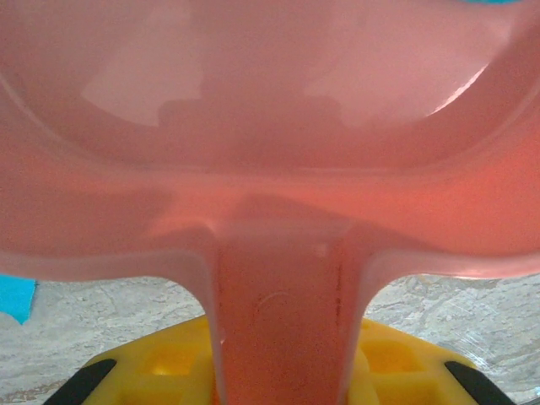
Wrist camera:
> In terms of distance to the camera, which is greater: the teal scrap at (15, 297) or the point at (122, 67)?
teal scrap at (15, 297)
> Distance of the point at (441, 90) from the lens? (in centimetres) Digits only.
8
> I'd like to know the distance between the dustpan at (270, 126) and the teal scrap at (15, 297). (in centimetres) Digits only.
12
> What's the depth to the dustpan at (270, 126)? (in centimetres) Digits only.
8
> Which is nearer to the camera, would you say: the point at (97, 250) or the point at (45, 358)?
point at (97, 250)
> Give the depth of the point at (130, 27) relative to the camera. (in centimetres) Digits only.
7
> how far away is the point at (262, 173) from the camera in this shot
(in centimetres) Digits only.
8
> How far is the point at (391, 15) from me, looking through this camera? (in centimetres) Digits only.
7
